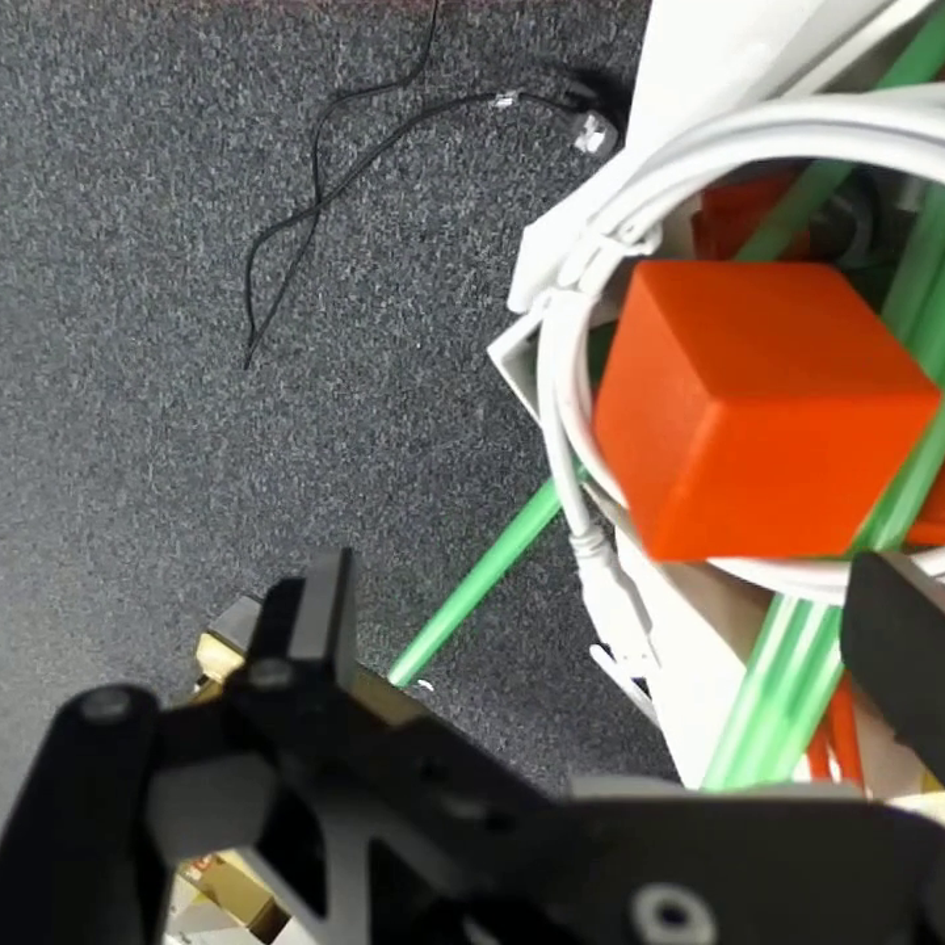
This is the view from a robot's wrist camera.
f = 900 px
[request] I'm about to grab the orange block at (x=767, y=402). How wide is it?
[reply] 7.2 centimeters.
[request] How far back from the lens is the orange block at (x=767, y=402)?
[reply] 17.3 centimeters.
